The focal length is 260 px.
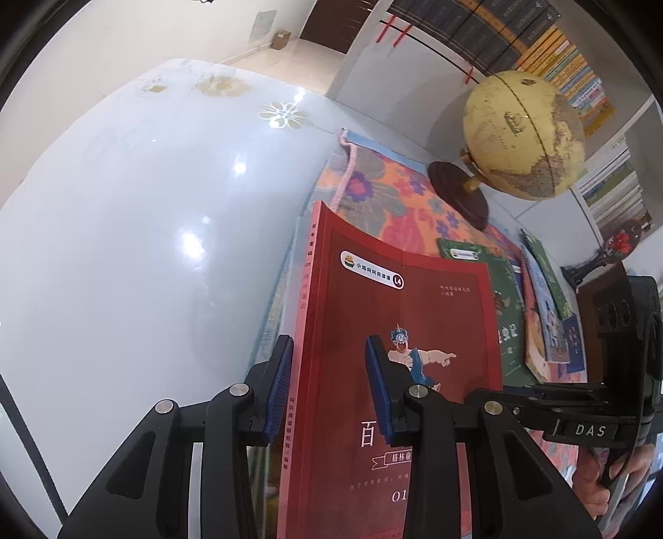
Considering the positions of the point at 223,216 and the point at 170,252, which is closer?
the point at 170,252

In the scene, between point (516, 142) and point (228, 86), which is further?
point (228, 86)

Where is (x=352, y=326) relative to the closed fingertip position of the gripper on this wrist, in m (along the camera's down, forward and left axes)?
(-0.008, 0.004, -0.013)

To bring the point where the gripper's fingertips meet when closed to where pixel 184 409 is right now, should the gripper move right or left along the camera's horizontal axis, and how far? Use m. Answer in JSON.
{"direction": "left", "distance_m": 0.047}

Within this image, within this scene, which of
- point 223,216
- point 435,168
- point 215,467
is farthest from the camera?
point 435,168

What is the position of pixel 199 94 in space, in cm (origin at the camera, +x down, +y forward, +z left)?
(-24.9, 25.1, 17.7)

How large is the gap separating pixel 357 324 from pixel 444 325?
2.80 inches

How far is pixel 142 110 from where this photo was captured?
0.667 ft

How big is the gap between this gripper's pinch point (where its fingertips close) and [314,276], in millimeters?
36

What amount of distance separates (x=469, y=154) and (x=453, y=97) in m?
0.120

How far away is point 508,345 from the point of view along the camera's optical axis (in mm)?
246

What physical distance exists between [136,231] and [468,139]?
0.388 m

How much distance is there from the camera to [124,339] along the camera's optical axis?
0.125 meters

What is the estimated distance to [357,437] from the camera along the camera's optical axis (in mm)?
115

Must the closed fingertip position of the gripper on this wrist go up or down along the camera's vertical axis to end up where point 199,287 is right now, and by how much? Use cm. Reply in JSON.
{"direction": "up", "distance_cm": 2.6}

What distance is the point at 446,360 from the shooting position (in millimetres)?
154

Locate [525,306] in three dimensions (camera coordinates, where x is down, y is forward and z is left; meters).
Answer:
(0.045, 0.291, -0.288)

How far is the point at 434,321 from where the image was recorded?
0.537 feet

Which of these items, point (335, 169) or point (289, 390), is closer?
point (289, 390)

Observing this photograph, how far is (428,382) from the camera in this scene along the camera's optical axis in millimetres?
148

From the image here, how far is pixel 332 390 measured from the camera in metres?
0.117

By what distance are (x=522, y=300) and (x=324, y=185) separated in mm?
323

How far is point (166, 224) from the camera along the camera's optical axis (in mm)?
169

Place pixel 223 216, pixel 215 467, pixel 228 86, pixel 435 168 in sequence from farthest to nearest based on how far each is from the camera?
pixel 435 168
pixel 228 86
pixel 223 216
pixel 215 467

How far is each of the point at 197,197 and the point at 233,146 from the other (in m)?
0.081

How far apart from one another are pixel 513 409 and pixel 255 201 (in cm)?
25.4

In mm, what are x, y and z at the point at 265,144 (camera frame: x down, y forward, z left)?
(-144, 248, 70)
